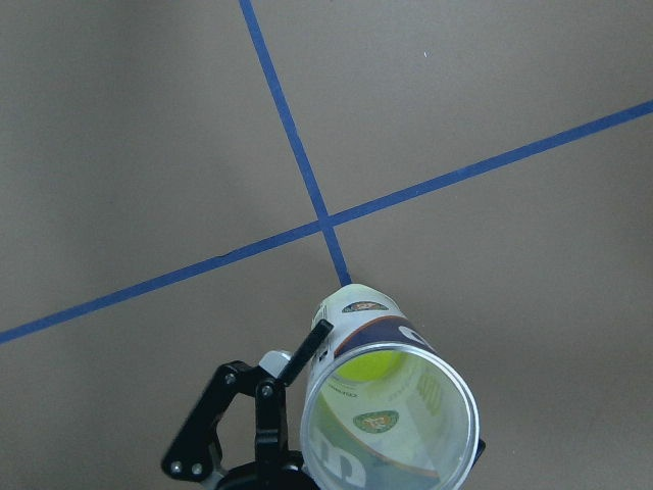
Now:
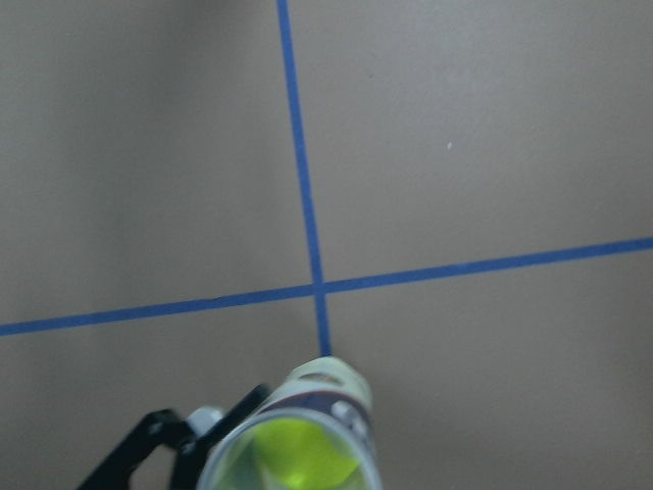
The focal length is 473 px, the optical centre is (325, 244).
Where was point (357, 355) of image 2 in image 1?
[376, 279]
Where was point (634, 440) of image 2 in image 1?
out of view
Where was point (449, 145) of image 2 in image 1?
[425, 53]
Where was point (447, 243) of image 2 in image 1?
[442, 152]
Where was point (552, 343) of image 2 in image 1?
[562, 227]
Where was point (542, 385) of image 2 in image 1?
[559, 269]
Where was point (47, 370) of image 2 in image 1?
[82, 356]
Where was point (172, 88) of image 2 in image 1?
[137, 55]
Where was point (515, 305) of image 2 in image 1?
[520, 198]
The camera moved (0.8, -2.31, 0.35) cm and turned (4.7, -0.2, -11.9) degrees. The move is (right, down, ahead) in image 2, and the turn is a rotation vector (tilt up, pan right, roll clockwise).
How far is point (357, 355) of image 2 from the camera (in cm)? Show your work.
In image 1: (376, 279)
Lens distortion: small
With the camera's turn undone = (376, 279) rotated by (-4.7, 0.2, 11.9) degrees = (366, 328)
Parallax in y = 328 − 355 = -27 px
Pixels from centre = 328 − 244 = 84 px
Depth = (focal length × move down − pixels from centre × move ahead) / parallax = (473 × (-2.31) − 84 × 0.35) / (-27) = (-1092.63 − 29.4) / (-27) = -1122.03 / (-27) = 41.6 cm
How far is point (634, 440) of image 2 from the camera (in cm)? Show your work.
In image 1: out of view, so can't triangulate
Depth by eye ≈ 38.3 cm
